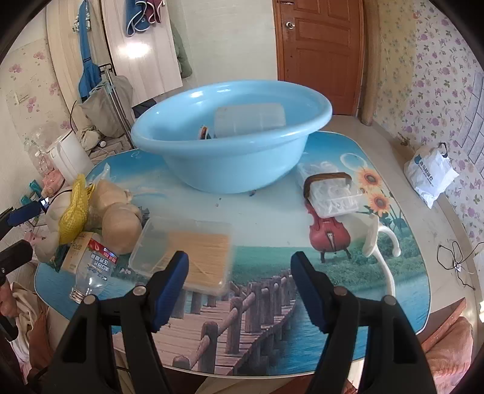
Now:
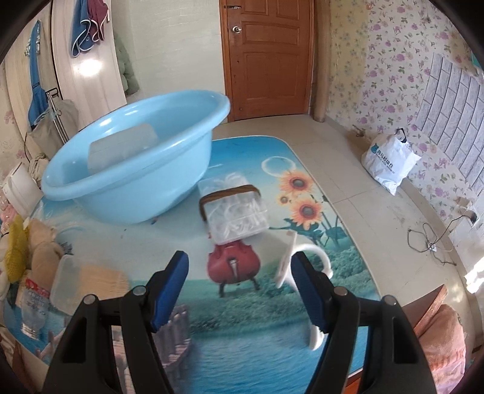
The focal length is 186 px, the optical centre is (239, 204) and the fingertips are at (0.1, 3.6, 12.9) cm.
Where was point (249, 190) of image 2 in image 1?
[345, 177]
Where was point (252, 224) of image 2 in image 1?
[347, 205]
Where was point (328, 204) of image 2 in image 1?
[394, 199]
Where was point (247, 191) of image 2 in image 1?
[343, 177]
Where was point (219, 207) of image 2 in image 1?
[320, 187]
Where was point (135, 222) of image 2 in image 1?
[234, 192]
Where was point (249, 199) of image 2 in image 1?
[344, 184]
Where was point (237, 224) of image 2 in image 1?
[337, 202]
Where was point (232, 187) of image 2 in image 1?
[331, 172]
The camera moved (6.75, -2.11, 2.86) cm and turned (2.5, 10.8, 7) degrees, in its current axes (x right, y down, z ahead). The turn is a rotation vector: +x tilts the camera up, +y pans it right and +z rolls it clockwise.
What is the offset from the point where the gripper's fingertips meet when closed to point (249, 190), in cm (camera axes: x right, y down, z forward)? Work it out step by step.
Same point in image 1: (345, 177)
Lens distortion: too large to triangulate
Estimated depth ≈ 16.9 cm
Right of the camera = (x - centre x) · depth / focal length = (249 - 239) · 16.9 / 186 = 0.9 cm
Down from the camera = (y - centre y) · depth / focal length = (190 - 204) · 16.9 / 186 = -1.3 cm
From the fingertips = (right, down, depth) - fingertips = (0.9, -1.3, 16.9) - (0.1, 3.6, 12.9) = (0.8, -4.9, 4.0) cm
Between the fingers? no
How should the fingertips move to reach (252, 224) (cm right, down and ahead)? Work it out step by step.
Same point in image 1: (347, 205)
Lens distortion: too large to triangulate
Estimated depth ≈ 15.5 cm
Right of the camera = (x - centre x) · depth / focal length = (252 - 239) · 15.5 / 186 = 1.1 cm
Down from the camera = (y - centre y) · depth / focal length = (224 - 204) · 15.5 / 186 = 1.7 cm
From the fingertips = (right, down, depth) - fingertips = (1.1, 1.7, 15.5) - (0.1, 3.6, 12.9) = (1.0, -1.9, 2.6) cm
Between the fingers? no
